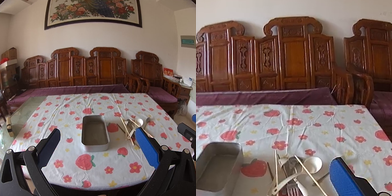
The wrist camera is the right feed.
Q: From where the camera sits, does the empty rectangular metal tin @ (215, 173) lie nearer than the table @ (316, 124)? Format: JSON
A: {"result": true}
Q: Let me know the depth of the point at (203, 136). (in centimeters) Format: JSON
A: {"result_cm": 64.1}
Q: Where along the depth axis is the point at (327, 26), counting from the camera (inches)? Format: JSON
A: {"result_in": 59.1}
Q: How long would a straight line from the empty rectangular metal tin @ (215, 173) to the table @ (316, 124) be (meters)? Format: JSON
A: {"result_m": 0.451}
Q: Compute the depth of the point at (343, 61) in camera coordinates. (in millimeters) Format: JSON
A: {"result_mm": 1583}
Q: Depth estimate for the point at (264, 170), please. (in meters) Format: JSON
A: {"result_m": 0.477}
